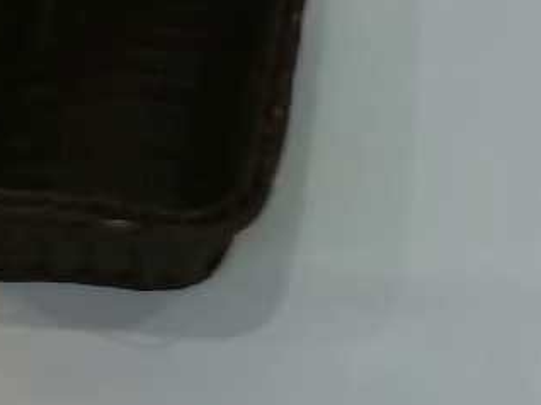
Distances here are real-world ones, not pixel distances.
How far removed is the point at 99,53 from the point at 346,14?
0.159 m

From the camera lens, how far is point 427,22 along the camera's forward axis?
66.7 centimetres

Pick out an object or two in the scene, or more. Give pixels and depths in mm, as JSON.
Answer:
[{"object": "black basket", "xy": [82, 63], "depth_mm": 646}]

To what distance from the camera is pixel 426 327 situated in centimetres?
53.8

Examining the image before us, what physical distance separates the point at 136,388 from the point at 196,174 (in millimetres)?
137

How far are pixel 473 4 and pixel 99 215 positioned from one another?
0.320 metres

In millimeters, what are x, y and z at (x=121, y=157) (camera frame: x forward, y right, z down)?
(604, -86, -26)

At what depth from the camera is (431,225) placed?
0.575 m

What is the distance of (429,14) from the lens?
0.671 metres

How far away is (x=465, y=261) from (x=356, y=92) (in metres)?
0.133

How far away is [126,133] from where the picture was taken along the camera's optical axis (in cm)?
61.5

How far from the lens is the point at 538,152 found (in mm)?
606

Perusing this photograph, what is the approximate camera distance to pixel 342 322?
0.540 m

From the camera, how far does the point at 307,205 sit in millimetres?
583

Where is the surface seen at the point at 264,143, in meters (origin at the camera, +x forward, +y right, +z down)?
(0.498, -0.003, -0.028)
